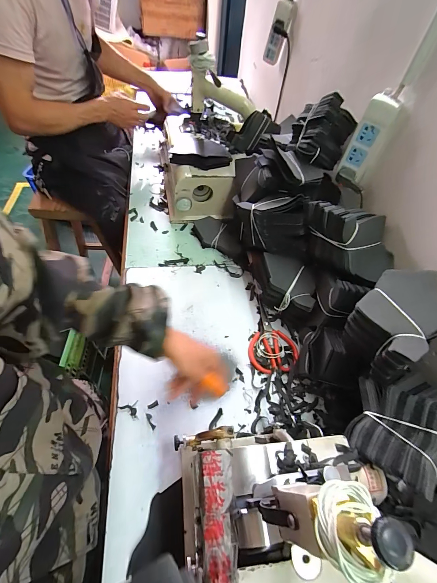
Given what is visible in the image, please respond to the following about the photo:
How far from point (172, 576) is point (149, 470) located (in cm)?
27.5

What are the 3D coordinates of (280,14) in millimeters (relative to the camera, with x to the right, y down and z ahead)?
(198, -881, 874)

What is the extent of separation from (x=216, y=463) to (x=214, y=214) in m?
0.658

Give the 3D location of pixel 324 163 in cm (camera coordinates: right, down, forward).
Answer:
(24.2, -29.1, 62.3)

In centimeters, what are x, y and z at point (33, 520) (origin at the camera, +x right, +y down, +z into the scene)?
(-17.1, 21.2, 25.2)

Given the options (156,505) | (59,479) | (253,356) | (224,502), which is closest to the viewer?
(59,479)

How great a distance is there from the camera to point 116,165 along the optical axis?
0.913 metres

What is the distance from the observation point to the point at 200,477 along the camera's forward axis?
35.6 cm

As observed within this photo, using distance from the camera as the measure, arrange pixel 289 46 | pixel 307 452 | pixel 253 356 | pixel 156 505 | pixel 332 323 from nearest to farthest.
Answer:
pixel 307 452
pixel 156 505
pixel 332 323
pixel 253 356
pixel 289 46

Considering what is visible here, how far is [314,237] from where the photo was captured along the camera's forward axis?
21.85 inches

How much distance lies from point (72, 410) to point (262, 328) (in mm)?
404

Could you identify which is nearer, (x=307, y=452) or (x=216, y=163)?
(x=307, y=452)

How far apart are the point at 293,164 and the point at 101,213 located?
0.586 metres

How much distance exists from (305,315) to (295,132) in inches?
16.77

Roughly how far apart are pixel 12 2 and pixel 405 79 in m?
0.755

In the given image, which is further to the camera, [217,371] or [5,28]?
[5,28]

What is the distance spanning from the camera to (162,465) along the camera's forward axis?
1.541ft

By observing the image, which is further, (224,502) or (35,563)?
(224,502)

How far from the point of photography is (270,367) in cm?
58.7

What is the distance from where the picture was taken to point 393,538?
15.2 centimetres

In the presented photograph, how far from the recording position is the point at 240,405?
1.775ft

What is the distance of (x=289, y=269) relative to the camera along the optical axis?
0.612 m

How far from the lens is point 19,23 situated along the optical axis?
563 mm
